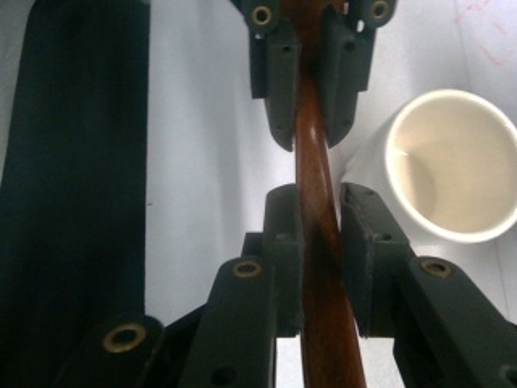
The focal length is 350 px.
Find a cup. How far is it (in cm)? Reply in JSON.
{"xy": [441, 162], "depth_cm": 18.6}
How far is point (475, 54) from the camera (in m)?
0.234
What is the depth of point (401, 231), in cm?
7.7
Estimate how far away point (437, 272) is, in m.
0.068
